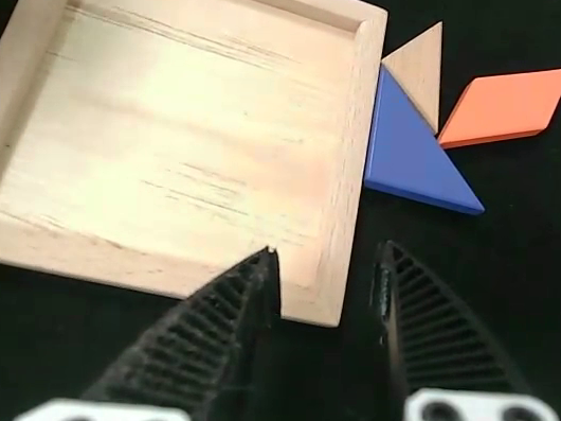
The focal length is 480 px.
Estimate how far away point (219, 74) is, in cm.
17.1
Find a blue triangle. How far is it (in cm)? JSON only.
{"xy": [413, 154], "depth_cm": 17.7}
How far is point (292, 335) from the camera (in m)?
0.154
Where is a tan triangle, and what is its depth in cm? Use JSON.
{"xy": [420, 69], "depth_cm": 18.8}
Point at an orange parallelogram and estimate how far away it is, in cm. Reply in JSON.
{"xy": [505, 105], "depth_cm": 18.9}
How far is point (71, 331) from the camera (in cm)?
13.9
